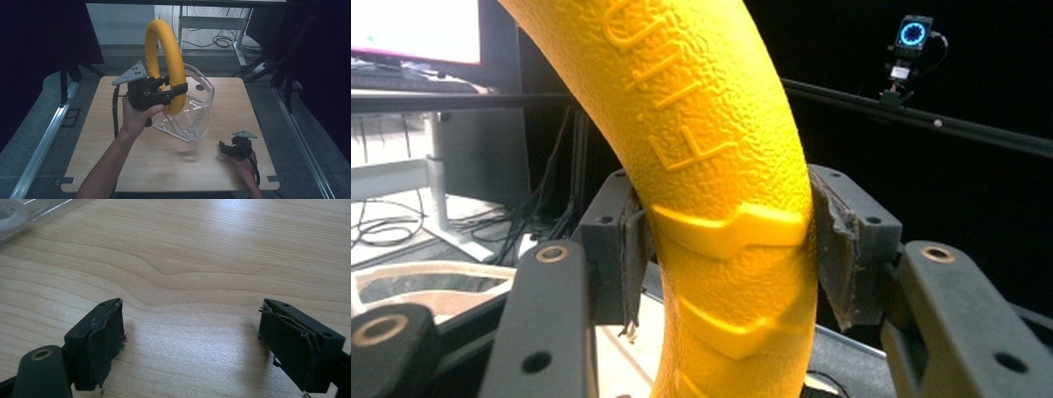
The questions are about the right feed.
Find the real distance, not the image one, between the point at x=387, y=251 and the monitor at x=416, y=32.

Straight-line distance, the point at x=387, y=251 to the monitor at x=416, y=32: 96.2 centimetres.

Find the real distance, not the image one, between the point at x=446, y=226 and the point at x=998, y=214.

Straight-line distance, the point at x=446, y=226 to the point at x=998, y=214: 230.2 centimetres.

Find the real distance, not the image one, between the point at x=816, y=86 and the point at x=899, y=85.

Straight-line distance, the point at x=816, y=86 to the point at x=899, y=85: 22.5 centimetres.

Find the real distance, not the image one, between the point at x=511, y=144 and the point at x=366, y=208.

Straight-line distance, the point at x=511, y=144 to the point at x=366, y=208: 88.2 centimetres.

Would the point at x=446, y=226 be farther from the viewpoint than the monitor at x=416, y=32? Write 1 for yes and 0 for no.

1

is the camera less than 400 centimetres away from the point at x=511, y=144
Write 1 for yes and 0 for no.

1

